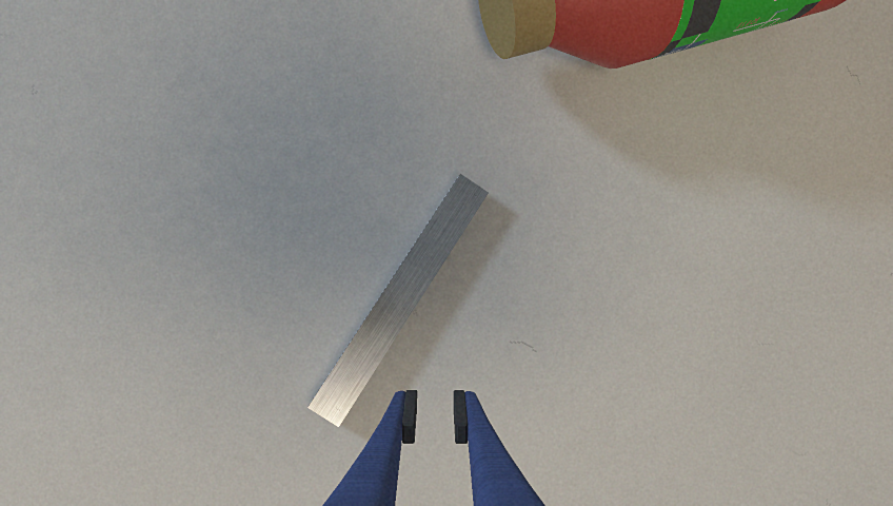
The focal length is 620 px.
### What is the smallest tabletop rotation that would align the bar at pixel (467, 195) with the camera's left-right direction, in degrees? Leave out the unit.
57

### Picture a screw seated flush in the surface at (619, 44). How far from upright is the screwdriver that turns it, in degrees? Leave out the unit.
76

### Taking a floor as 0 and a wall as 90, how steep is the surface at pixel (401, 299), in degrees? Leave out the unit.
0

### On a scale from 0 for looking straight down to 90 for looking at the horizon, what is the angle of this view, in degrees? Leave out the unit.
10

